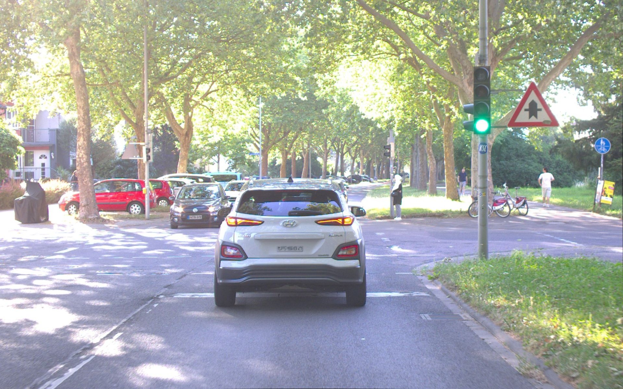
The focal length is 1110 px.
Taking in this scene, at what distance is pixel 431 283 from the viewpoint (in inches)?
644

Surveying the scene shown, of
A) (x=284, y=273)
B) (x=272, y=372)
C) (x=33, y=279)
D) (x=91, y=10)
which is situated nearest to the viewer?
(x=272, y=372)

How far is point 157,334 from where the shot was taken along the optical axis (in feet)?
36.2

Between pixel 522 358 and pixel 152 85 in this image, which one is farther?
pixel 152 85

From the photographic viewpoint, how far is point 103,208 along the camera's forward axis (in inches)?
1606

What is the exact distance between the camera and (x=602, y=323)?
10179 mm

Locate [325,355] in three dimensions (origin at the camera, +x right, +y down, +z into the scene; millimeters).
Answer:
(145, 1426, 9684)

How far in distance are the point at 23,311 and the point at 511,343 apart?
601 cm

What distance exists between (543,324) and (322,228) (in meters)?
3.03

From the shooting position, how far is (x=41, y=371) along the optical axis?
8.88m

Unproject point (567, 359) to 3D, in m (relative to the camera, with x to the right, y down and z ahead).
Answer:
(2.03, 1.32, 8.75)

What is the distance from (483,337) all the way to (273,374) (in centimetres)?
289

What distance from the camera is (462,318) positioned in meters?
12.5

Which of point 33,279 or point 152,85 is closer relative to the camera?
point 33,279

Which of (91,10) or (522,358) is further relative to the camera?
(91,10)

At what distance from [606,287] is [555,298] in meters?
0.88

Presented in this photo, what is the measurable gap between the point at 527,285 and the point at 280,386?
6.23m

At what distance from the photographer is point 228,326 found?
11.7 m

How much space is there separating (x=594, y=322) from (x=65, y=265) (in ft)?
40.9

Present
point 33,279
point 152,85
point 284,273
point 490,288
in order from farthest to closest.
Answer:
point 152,85 > point 33,279 > point 490,288 > point 284,273

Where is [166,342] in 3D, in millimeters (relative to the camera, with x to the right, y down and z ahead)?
(-1349, 1422, 10471)

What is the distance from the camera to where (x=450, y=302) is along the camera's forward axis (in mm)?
13985

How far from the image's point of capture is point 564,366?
8.62 meters
